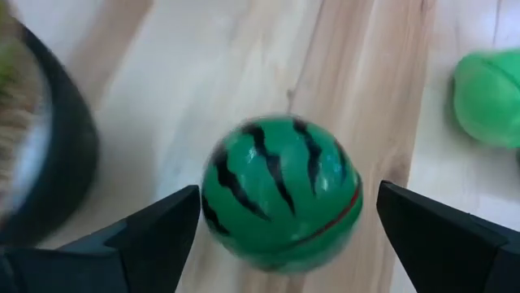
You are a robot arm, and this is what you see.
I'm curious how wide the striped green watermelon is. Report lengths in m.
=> 0.056 metres
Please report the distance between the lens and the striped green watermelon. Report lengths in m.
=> 0.083 metres
